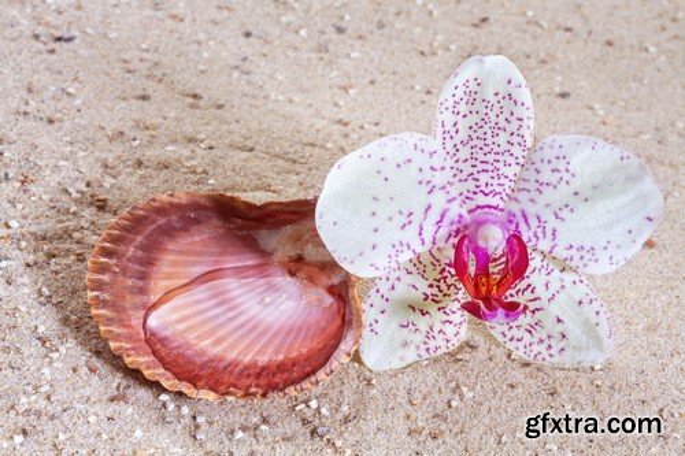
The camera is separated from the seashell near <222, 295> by 387mm.
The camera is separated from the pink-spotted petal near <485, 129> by 383mm.
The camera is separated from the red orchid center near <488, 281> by 375mm.
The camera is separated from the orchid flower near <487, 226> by 381mm.
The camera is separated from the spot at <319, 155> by 466mm.
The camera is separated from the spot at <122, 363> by 382mm.
